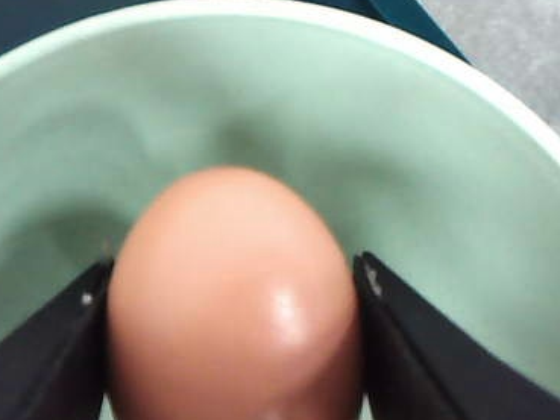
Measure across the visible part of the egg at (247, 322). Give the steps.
Physical span ≈ 3.9 cm
Edges: (108, 322), (358, 322)
Apparent span = 358 - 108 = 250 px
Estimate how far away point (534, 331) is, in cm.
12.6
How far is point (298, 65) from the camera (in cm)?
12.2
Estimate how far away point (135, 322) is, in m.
0.102
